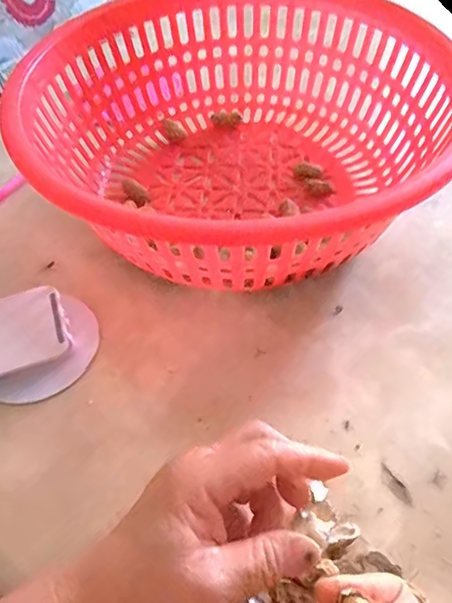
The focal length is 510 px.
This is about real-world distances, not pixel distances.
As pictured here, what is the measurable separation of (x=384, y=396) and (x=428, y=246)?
14.7cm

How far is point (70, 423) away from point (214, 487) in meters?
0.151

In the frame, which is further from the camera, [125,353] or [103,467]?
[125,353]

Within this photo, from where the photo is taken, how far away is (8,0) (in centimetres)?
108.2

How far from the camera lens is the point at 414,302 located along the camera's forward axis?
1.285ft

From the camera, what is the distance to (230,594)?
0.679ft

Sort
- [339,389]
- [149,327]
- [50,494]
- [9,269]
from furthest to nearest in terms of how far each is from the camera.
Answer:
1. [9,269]
2. [149,327]
3. [339,389]
4. [50,494]

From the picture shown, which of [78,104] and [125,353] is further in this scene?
[78,104]

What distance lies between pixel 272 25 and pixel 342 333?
318 millimetres

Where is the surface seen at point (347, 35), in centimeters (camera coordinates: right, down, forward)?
(11.1, -24.3, 47.8)

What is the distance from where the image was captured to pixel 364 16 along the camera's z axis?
459 millimetres

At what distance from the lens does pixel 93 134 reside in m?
0.476

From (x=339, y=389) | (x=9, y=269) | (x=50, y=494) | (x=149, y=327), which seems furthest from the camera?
(x=9, y=269)

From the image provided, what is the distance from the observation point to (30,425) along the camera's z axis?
337mm

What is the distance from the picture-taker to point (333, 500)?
299 millimetres

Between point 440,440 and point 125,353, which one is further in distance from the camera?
point 125,353

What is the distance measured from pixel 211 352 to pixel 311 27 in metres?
0.331

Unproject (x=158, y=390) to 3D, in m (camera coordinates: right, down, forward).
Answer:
(-0.046, 0.062, 0.353)

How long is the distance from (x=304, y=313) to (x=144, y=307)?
12.4 cm

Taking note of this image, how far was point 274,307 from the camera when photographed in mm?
390

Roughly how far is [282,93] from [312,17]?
72mm

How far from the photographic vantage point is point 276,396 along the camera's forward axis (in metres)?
0.346

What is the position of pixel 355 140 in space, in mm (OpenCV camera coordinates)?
(124, -154, 498)
